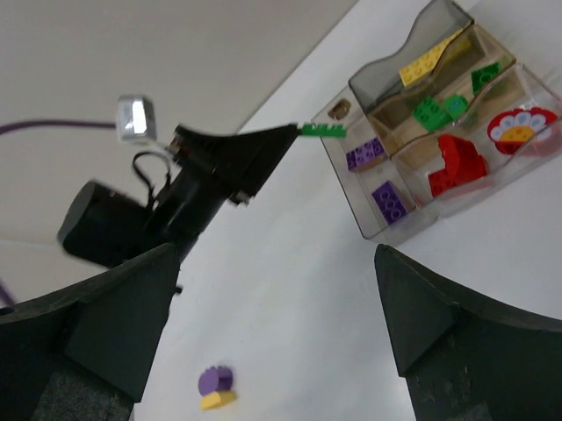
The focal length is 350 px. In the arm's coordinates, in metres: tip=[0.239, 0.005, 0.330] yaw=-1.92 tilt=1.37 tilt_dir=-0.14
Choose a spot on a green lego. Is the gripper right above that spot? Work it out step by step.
Green lego: at (428, 113)
Going straight down, the gripper lands at: (506, 314)
Gap right in the picture: about -0.026 m
Gap up in the picture: about 0.252 m
Picture right, in the arm's axes = (cos(yaw), sin(yaw)) = (cos(-1.92), sin(-1.92)) = (-0.342, -0.940)
Picture up, in the arm's axes = (-sin(yaw), cos(yaw)) = (0.940, -0.342)
Move = gap right * picture right + gap up * picture up = -0.026 * (-0.342, -0.940) + 0.252 * (0.940, -0.342) = (0.246, -0.062) m
Goal = tip + move = (0.239, 0.005) + (0.246, -0.062) = (0.485, -0.057) m
Distance to move = sqrt(0.246^2 + (-0.062)^2) = 0.254 m
Lined up (within 0.02 m)? 0.254 >= 0.02, so no
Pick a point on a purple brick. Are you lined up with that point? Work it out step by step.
Purple brick: at (389, 202)
Going straight down, the gripper lands at: (506, 314)
Gap right in the picture: about -0.098 m
Gap up in the picture: about 0.149 m
Picture right, in the arm's axes = (cos(yaw), sin(yaw)) = (cos(-1.92), sin(-1.92)) = (-0.342, -0.940)
Picture up, in the arm's axes = (-sin(yaw), cos(yaw)) = (0.940, -0.342)
Move = gap right * picture right + gap up * picture up = -0.098 * (-0.342, -0.940) + 0.149 * (0.940, -0.342) = (0.174, 0.041) m
Goal = tip + move = (0.239, 0.005) + (0.174, 0.041) = (0.413, 0.046) m
Distance to move = sqrt(0.174^2 + 0.041^2) = 0.179 m
Lined up (within 0.02 m)? 0.179 >= 0.02, so no
